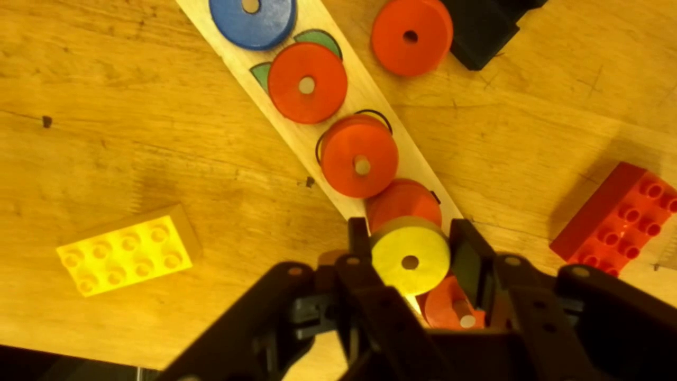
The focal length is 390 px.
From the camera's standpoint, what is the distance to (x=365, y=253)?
5.23 inches

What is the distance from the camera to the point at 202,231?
224mm

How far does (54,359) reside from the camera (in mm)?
395

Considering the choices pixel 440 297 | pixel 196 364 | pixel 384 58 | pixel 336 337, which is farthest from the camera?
pixel 336 337

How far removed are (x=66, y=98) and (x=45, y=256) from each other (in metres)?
0.095

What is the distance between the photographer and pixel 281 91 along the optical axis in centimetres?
17.7

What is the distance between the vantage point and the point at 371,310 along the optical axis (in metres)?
0.094

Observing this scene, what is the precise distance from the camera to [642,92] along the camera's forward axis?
208 mm

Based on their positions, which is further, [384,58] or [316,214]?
[316,214]

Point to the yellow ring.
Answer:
(409, 282)

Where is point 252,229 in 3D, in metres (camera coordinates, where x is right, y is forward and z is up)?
(-0.051, 0.225, -0.021)

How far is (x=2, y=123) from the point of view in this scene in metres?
0.200

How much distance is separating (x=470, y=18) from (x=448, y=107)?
0.045 meters

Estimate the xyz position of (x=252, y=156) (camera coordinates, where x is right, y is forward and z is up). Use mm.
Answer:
(-48, 210, 19)

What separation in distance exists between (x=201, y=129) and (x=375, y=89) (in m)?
0.093

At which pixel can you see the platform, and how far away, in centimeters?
[303, 138], 20.4 centimeters

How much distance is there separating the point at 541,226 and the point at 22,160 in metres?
0.292

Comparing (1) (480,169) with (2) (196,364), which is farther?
(1) (480,169)

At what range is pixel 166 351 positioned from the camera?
25.2 cm
